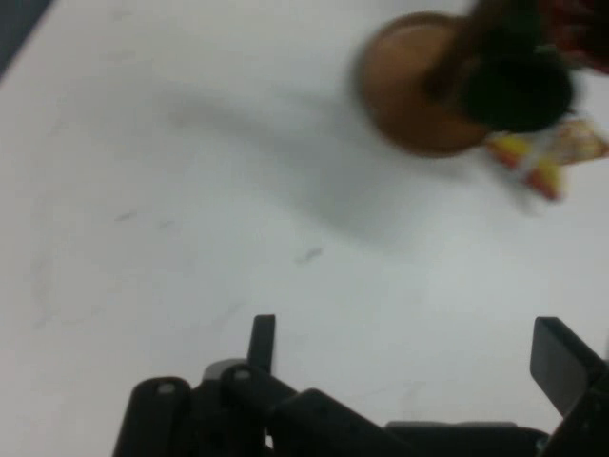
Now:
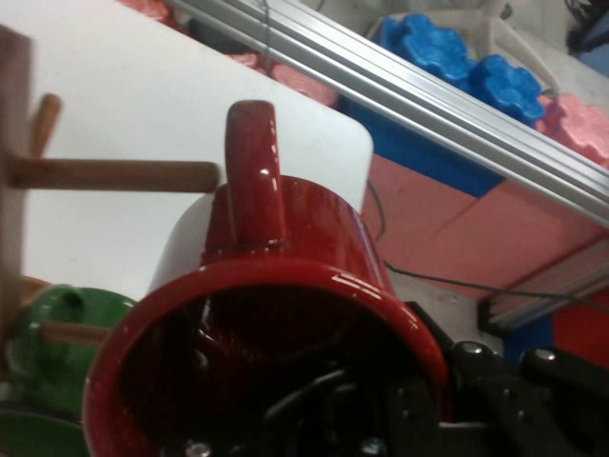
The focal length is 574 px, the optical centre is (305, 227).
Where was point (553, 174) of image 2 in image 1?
out of view
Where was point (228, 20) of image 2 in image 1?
out of view
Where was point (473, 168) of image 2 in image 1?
out of view
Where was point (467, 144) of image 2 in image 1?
out of view
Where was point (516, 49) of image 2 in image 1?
out of view
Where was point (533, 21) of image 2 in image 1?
out of view
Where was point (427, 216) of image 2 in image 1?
out of view
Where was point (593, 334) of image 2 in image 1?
out of view
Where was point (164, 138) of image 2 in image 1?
out of view
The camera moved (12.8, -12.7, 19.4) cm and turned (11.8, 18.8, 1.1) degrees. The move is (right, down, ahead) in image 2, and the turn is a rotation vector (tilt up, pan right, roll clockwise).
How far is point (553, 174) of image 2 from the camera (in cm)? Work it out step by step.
Match in image 1: out of view, so can't triangulate
Depth ~ 90.9 cm
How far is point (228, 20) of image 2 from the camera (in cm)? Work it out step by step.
Match in image 1: out of view, so can't triangulate
Depth ~ 77.2 cm
